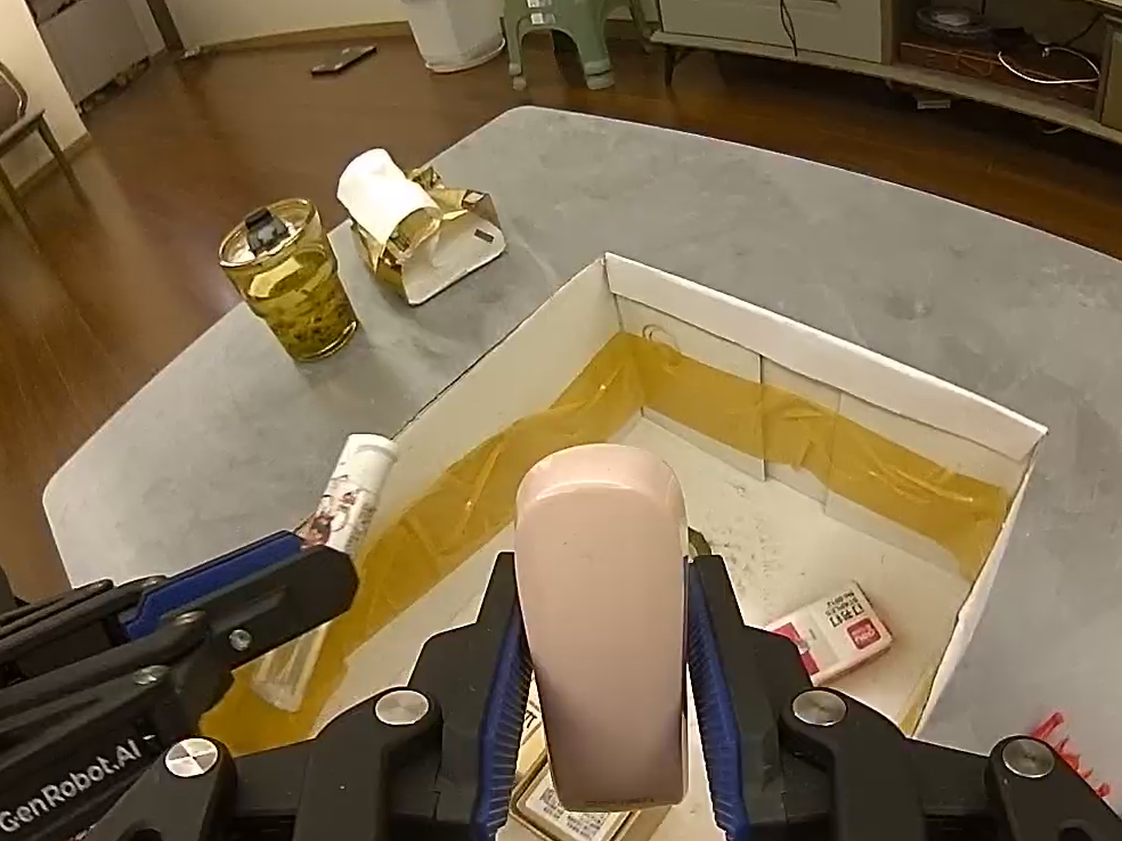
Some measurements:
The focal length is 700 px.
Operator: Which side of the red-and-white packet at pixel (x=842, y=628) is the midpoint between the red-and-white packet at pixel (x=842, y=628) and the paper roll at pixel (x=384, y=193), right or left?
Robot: left
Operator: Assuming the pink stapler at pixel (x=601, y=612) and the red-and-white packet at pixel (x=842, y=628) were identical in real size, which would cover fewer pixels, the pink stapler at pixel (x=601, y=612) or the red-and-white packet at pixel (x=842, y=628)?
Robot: the red-and-white packet
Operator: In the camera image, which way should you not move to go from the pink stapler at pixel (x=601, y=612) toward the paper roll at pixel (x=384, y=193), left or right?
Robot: right
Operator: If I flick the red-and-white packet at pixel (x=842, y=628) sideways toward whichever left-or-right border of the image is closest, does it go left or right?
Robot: right
